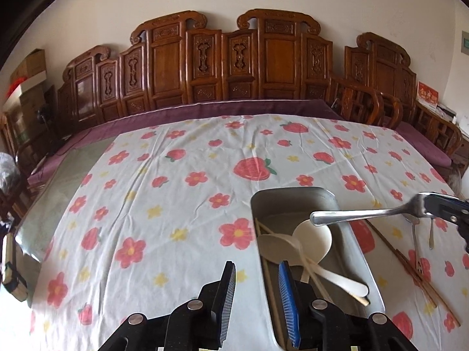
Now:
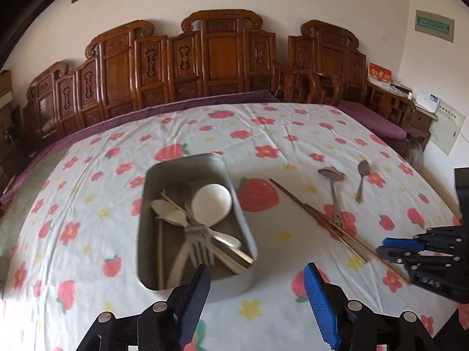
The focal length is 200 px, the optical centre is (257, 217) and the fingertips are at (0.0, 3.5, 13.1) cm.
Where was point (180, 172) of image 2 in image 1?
[282, 202]
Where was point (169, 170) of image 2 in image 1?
[272, 199]
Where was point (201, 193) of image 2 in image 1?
[301, 227]
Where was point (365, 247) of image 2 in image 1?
[436, 293]
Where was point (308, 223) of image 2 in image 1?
[398, 269]
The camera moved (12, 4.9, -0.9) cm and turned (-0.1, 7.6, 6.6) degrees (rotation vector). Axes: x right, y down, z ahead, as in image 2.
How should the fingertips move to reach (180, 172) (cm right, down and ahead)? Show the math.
Match in image 1: (282, 202)
Lens distortion: too large to triangulate
Depth by eye ≈ 30.2 cm
Right of the camera ≈ -12.6 cm
Down from the camera ≈ -7.4 cm
From the fingertips = (right, down, depth) - fingertips = (-12.6, -7.4, 30.2) - (0.0, 3.5, 13.1) = (-12.6, -10.9, 17.1) cm
Would closing now pinch that exact spot? no
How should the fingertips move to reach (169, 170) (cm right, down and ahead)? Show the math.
Match in image 1: (272, 199)
Lens distortion: too large to triangulate
Depth by eye ≈ 29.2 cm
Right of the camera ≈ -14.1 cm
Down from the camera ≈ -7.5 cm
From the fingertips = (right, down, depth) - fingertips = (-14.1, -7.5, 29.2) - (0.0, 3.5, 13.1) = (-14.1, -11.0, 16.1) cm
Would closing now pinch that exact spot? no
